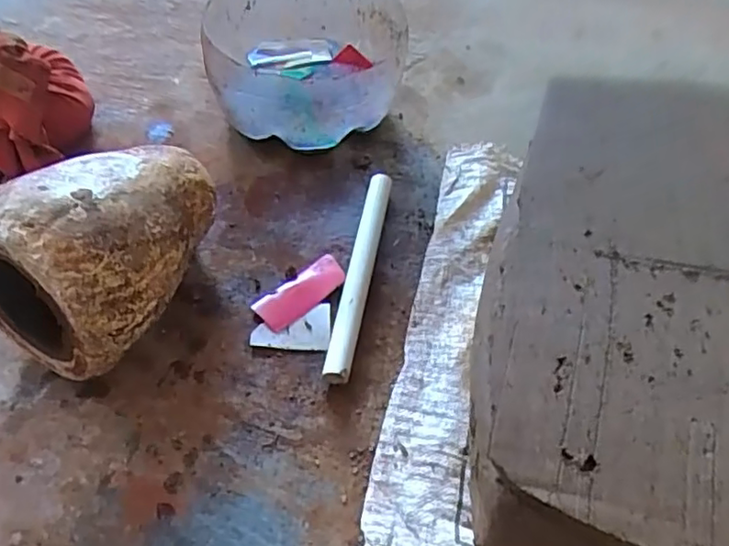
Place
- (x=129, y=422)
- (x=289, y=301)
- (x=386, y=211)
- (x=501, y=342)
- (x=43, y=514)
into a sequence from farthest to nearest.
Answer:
1. (x=386, y=211)
2. (x=289, y=301)
3. (x=129, y=422)
4. (x=43, y=514)
5. (x=501, y=342)

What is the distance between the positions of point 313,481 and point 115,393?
210 millimetres

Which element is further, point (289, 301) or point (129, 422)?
point (289, 301)

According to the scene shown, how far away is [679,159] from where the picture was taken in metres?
0.540

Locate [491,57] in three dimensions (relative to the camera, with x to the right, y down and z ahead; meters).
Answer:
(0.178, -0.307, 0.917)

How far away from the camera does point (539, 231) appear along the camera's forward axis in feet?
1.641

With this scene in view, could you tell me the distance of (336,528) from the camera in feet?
1.709

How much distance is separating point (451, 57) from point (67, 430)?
0.691m

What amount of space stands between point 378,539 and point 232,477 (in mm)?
138

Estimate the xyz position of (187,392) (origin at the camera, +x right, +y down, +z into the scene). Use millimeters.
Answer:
(-171, 115, 580)

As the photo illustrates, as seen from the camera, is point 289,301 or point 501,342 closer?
point 501,342

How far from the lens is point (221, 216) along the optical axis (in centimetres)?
70.2

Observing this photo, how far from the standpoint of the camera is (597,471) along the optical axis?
39.7cm

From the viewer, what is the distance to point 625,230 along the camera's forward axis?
49.6 centimetres

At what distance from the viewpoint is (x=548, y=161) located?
21.63 inches

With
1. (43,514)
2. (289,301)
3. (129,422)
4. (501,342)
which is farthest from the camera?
(289,301)

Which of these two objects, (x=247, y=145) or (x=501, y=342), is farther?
(x=247, y=145)

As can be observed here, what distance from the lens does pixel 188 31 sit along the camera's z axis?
882 millimetres

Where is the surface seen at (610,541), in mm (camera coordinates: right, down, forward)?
(146, 162, 384)

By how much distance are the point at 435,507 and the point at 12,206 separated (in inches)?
17.04

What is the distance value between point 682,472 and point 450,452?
209 mm

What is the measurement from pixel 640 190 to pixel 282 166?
404 millimetres

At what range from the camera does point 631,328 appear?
449 millimetres
